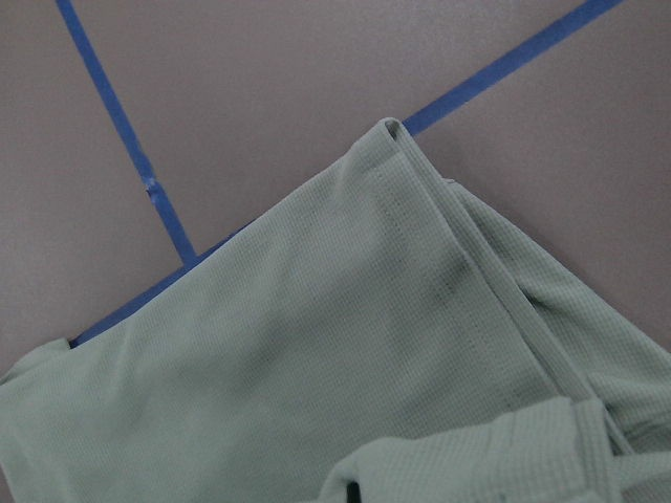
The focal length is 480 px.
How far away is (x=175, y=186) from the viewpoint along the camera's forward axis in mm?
280

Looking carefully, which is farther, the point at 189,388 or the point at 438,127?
the point at 189,388

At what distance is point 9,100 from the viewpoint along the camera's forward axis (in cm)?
32.0

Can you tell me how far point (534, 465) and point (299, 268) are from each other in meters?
0.142

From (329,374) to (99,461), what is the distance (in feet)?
0.481

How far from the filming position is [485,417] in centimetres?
22.5

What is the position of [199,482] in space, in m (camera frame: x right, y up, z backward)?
(-0.074, -0.125, -0.260)

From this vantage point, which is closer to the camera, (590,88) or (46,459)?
(590,88)

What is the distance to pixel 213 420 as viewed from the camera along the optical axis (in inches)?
10.24

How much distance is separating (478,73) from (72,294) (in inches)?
10.26

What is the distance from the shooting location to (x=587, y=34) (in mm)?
225

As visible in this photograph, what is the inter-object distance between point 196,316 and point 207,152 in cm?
9.3

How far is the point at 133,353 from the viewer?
274 mm

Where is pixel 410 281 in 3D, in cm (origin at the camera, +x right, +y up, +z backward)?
(3.6, -1.5, -23.7)

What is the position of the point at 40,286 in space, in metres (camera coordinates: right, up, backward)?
(-0.183, -0.023, -0.298)

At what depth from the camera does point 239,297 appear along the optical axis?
26.1cm

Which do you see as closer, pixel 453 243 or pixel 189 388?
pixel 453 243

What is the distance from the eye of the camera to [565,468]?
14.7cm

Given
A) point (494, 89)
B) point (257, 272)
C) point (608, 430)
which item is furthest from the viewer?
point (257, 272)

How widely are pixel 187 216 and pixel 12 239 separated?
0.127 m

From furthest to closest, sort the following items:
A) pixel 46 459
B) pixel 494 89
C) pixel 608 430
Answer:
pixel 46 459
pixel 494 89
pixel 608 430

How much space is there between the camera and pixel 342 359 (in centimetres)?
24.3

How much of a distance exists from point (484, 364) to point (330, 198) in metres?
0.111
